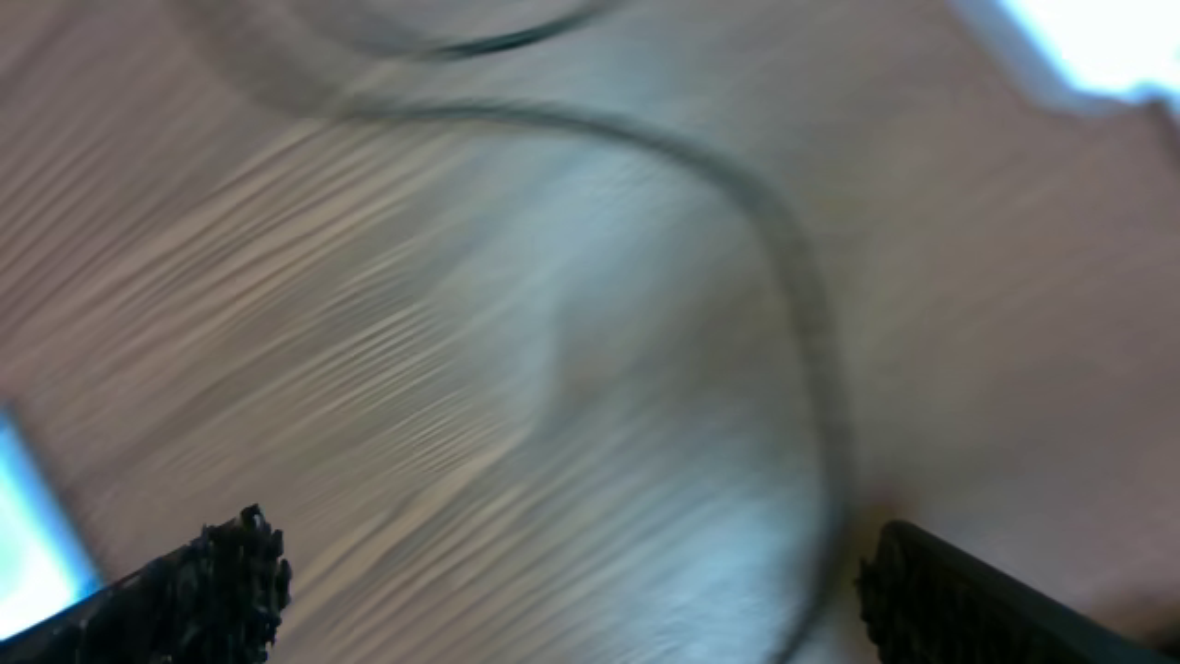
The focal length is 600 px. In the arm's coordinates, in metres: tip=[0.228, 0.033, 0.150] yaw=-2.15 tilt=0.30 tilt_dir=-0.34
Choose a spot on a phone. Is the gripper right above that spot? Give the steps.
Phone: at (50, 580)
Spot straight below the gripper: (615, 361)
Gap right in the image: about -0.282 m
Gap up in the image: about -0.117 m
Image right, in the arm's axes = (cos(yaw), sin(yaw)) = (cos(-2.15), sin(-2.15)) = (-0.547, -0.837)
Image up, in the arm's axes = (-sin(yaw), cos(yaw)) = (0.837, -0.547)
Move = gap right * image right + gap up * image up = -0.282 * (-0.547, -0.837) + (-0.117) * (0.837, -0.547) = (0.056, 0.300) m
New position = tip + move = (0.228, 0.033) + (0.056, 0.300) = (0.284, 0.333) m
Distance to move = sqrt(0.056^2 + 0.300^2) = 0.305 m
Lined up (within 0.02 m)? 0.305 >= 0.02, so no
